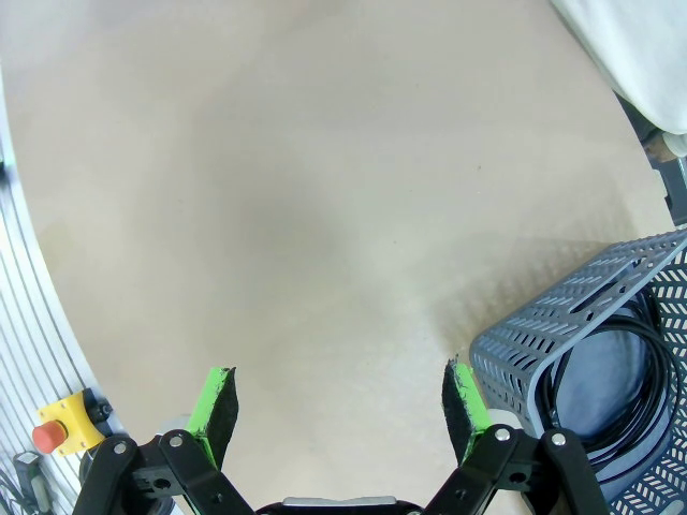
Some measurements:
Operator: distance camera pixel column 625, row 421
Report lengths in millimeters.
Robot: 300
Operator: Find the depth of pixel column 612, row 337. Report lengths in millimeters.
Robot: 311
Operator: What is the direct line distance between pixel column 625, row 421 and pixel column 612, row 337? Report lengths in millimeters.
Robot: 94
